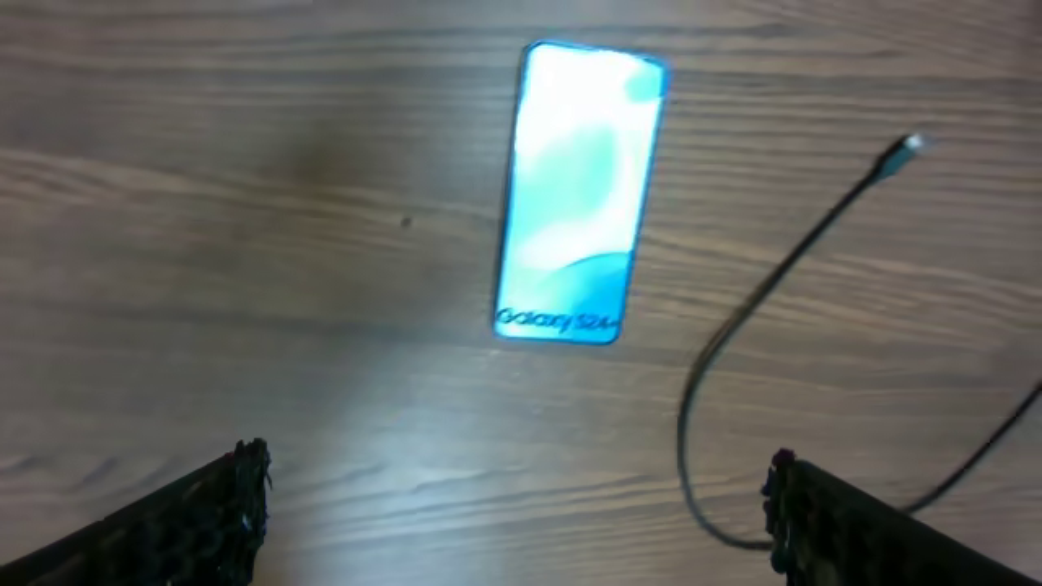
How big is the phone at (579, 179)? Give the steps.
True span: about 15.5 cm
Edges: (558, 338), (598, 48)
Apparent span = sqrt((598 - 558)^2 + (338 - 48)^2) = 293 px
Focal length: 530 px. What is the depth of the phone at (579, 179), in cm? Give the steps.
Depth = focal length * true span / apparent span = 530 * 15.5 / 293 = 28.0 cm
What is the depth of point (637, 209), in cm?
28.9
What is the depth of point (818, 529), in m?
0.087
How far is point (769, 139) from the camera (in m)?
0.299
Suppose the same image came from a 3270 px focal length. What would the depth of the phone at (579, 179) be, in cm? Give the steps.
Depth = focal length * true span / apparent span = 3270 * 15.5 / 293 = 173.0 cm
